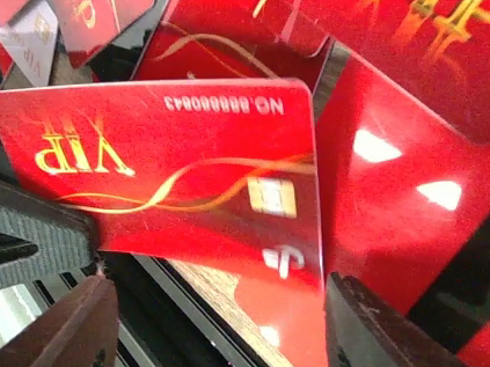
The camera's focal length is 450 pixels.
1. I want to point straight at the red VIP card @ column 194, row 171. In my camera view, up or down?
up
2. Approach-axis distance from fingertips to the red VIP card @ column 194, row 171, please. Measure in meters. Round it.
0.02
